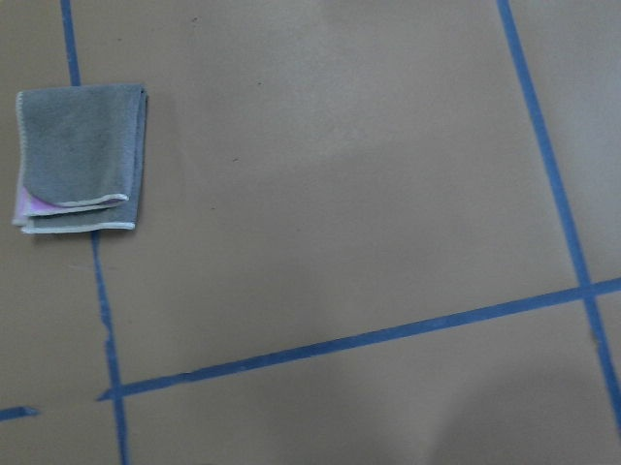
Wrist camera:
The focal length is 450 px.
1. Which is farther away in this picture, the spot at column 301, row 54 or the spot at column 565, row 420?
spot at column 301, row 54
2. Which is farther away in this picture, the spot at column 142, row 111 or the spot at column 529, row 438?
spot at column 142, row 111
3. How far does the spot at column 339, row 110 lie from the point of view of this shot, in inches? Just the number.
15.8
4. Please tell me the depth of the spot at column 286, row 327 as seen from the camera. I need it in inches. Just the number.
15.1
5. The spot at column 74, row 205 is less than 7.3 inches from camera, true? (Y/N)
N
